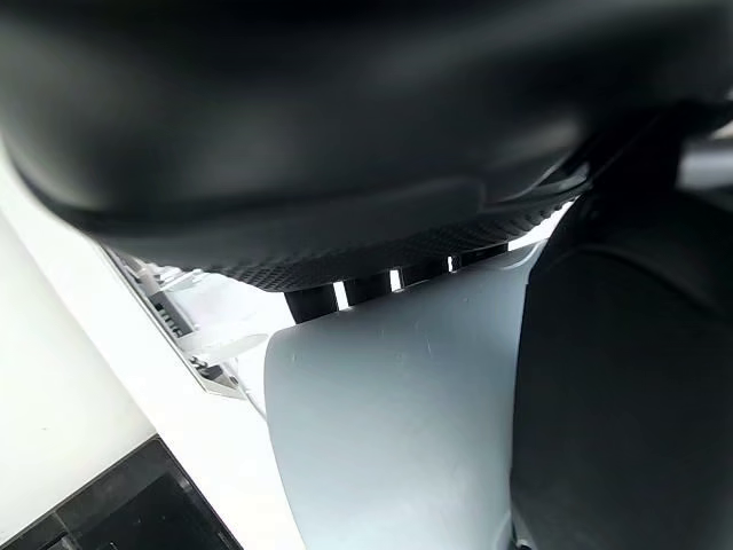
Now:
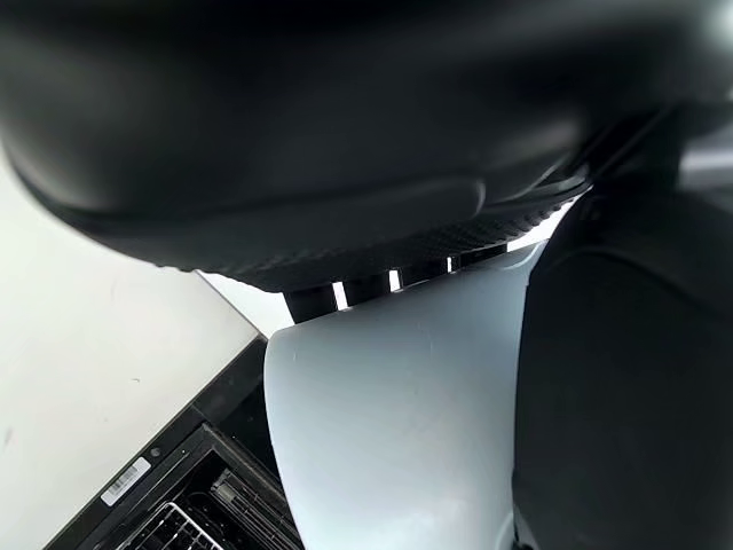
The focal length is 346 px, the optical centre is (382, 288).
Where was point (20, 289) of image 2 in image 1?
out of view
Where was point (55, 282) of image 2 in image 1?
out of view
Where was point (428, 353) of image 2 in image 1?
moved
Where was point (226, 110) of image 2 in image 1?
on the gripper
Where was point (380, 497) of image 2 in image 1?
out of view
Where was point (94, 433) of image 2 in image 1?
out of view
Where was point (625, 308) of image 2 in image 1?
on the gripper
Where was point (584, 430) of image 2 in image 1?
on the gripper
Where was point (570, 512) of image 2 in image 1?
on the gripper
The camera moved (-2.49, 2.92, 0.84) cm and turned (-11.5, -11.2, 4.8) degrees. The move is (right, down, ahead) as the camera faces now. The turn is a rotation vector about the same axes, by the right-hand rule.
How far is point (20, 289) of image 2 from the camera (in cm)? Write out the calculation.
In image 1: out of view, so can't triangulate
Depth ≈ 37.0 cm
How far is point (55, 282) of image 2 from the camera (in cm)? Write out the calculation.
In image 1: out of view, so can't triangulate
Depth ≈ 37.5 cm
